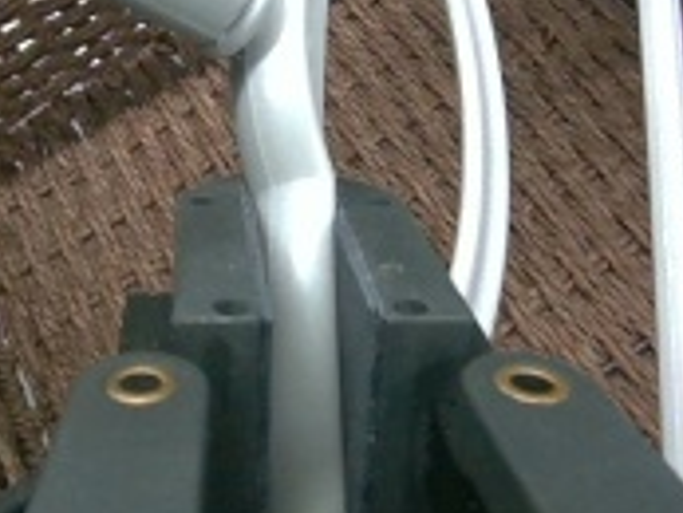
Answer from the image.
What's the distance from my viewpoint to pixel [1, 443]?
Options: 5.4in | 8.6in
8.6in
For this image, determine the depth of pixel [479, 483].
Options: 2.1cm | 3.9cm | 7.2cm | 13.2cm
7.2cm
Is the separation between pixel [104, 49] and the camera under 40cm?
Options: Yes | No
Yes
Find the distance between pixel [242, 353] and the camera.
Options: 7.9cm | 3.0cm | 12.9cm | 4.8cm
7.9cm
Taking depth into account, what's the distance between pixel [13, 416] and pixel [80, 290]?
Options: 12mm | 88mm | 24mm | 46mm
46mm
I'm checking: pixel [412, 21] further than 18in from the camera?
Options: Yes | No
No
